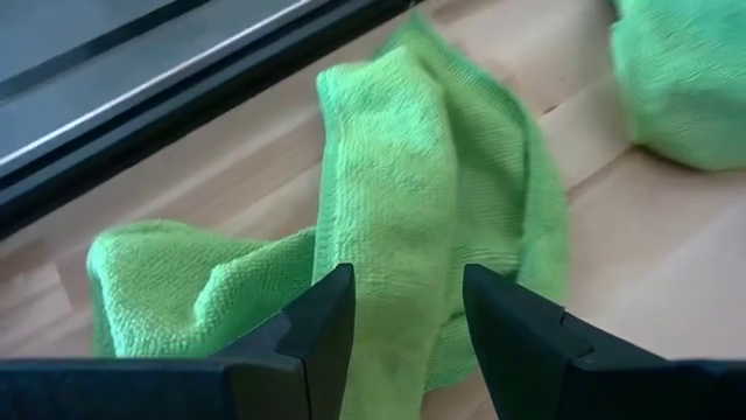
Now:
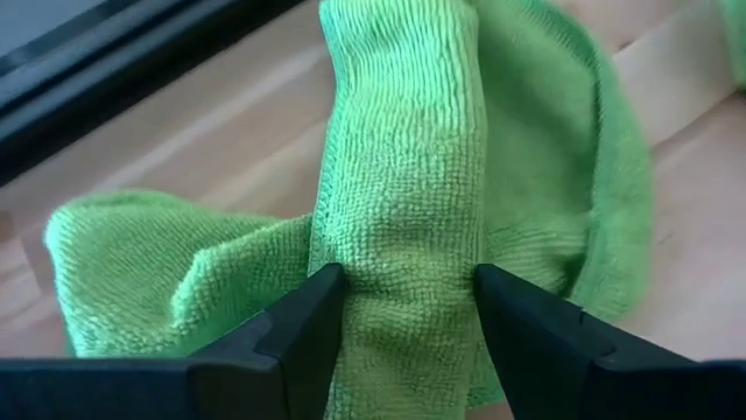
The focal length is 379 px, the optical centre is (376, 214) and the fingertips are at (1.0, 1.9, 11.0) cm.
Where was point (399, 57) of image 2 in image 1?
[386, 117]
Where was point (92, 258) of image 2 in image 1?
[131, 274]
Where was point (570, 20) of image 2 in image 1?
[508, 92]
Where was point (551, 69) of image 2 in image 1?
[492, 129]
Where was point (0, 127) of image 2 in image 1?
[47, 170]
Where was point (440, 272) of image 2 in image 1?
[422, 276]
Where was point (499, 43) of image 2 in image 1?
[452, 110]
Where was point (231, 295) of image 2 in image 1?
[241, 300]
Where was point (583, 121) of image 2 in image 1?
[516, 170]
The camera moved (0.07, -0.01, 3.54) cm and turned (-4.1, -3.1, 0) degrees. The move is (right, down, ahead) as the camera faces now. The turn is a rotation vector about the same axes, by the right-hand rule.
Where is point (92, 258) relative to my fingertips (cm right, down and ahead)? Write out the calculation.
In image 1: (131, 274)
Lens distortion: small
Without the rotation = (131, 274) rotated by (4.1, 3.1, 0) degrees = (161, 245)
Parallax in x = 161 − 92 = 69 px
Pixels from centre = 161 − 376 = -215 px
Depth = (focal length × move right − pixels from centre × move ahead) ÷ parallax = (379 × 0.07 − (-215) × 3.54) ÷ 69 = (26.53 − (-761.1)) ÷ 69 = 787.63 ÷ 69 = 11.4 cm
Right of the camera ≈ -8.7 cm
Down from the camera ≈ 1.4 cm
From the fingertips = (right, down, depth) − fingertips = (-8.7, 1.4, 11.4) − (1.0, 1.9, 11.0) = (-9.7, -0.5, 0.4) cm
If I closed now, would that point be between the fingertips? no
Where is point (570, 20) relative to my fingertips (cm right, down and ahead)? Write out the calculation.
In image 1: (508, 92)
Lens distortion: small
Without the rotation = (508, 92) rotated by (4.1, 3.1, 0) degrees = (535, 58)
Parallax in y = 58 − 20 = 38 px
Pixels from centre = 58 − 214 = -156 px
Depth = (focal length × move down − pixels from centre × move ahead) ÷ parallax = (379 × (-0.01) − (-156) × 3.54) ÷ 38 = (-3.79 − (-552.24)) ÷ 38 = 548.45 ÷ 38 = 14.4 cm
Right of the camera = (x − centre x) × depth ÷ focal length = (570 − 376) × 14.4 ÷ 379 = 7.4 cm
Down from the camera = (y − centre y) × depth ÷ focal length = (20 − 214) × 14.4 ÷ 379 = -7.4 cm
From the fingertips = (right, down, depth) − fingertips = (7.4, -7.4, 14.4) − (1.0, 1.9, 11.0) = (6.4, -9.3, 3.4) cm
If I closed now, would that point be between the fingertips? no
